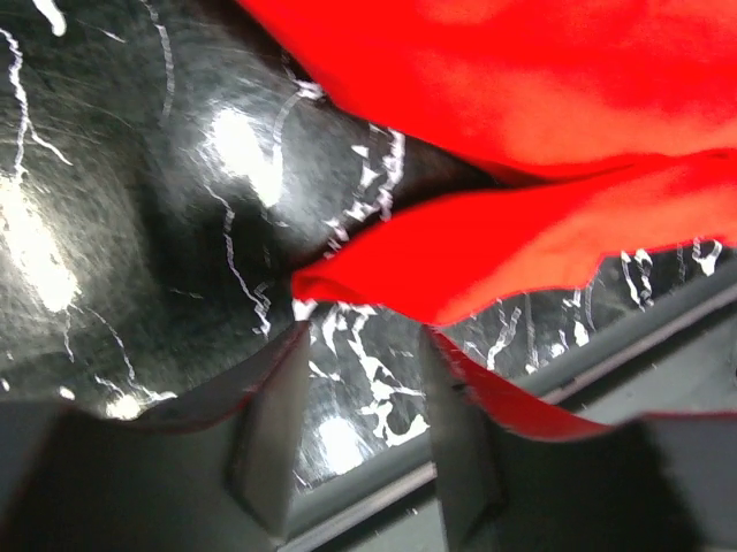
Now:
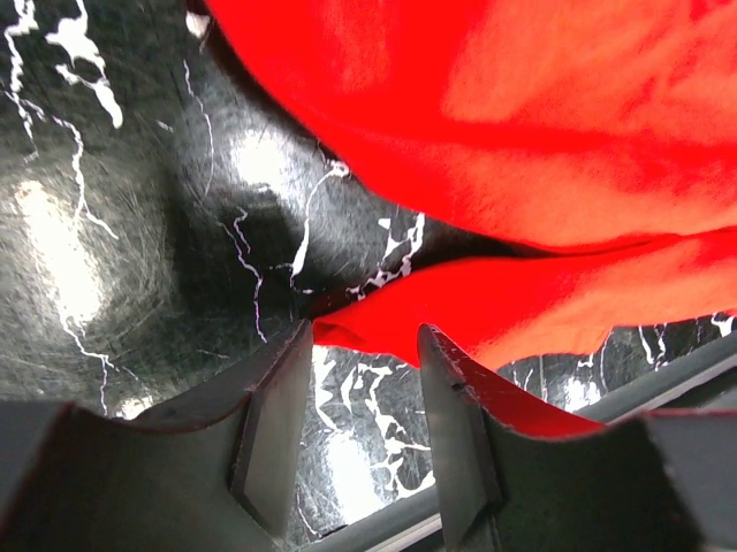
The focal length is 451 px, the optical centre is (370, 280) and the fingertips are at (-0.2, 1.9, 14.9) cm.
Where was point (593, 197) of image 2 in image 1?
[579, 114]
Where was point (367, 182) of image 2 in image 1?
[345, 99]
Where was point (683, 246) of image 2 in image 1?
[671, 170]
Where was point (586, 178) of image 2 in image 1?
[573, 94]
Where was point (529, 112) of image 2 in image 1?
[513, 20]
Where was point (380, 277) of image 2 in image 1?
[358, 209]
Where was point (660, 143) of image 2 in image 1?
[653, 60]
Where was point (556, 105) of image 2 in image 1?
[544, 16]
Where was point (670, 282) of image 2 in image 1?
[658, 208]
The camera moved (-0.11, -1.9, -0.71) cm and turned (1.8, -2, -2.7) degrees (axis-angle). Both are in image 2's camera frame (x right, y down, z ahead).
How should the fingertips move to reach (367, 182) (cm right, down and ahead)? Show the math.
Match in image 1: (345, 99)
Lens distortion: small
With the camera's turn undone = (345, 99) rotated by (-1.8, 2, 2.7) degrees = (369, 115)
Parallax in y = 115 - 182 = -67 px
Pixels from centre = 115 - 280 = -165 px
Depth = (focal length × move down - pixels from centre × move ahead) / parallax = (451 × (-1.9) - (-165) × (-0.71)) / (-67) = (-856.9 - 117.15) / (-67) = -974.05 / (-67) = 14.5 cm
Right of the camera = (x - centre x) × depth / focal length = (367 - 370) × 14.5 / 451 = -0.1 cm
Down from the camera = (y - centre y) × depth / focal length = (182 - 280) × 14.5 / 451 = -3.2 cm
Offset = (right, down, depth) - fingertips = (-0.1, -3.2, 14.5) - (-0.2, 1.9, 14.9) = (0.1, -5.1, -0.4) cm
Between the fingers? no
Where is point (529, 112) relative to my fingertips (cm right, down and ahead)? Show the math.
Match in image 1: (513, 20)
Lens distortion: small
With the camera's turn undone = (513, 20) rotated by (-1.8, 2, 2.7) degrees = (540, 43)
Parallax in y = 43 - 112 = -69 px
Pixels from centre = 43 - 280 = -237 px
Depth = (focal length × move down - pixels from centre × move ahead) / parallax = (451 × (-1.9) - (-237) × (-0.71)) / (-69) = (-856.9 - 168.27) / (-69) = -1025.17 / (-69) = 14.9 cm
Right of the camera = (x - centre x) × depth / focal length = (529 - 370) × 14.9 / 451 = 5.3 cm
Down from the camera = (y - centre y) × depth / focal length = (112 - 280) × 14.9 / 451 = -5.6 cm
Offset = (right, down, depth) - fingertips = (5.3, -5.6, 14.9) - (-0.2, 1.9, 14.9) = (5.5, -7.5, 0.0) cm
Between the fingers? no
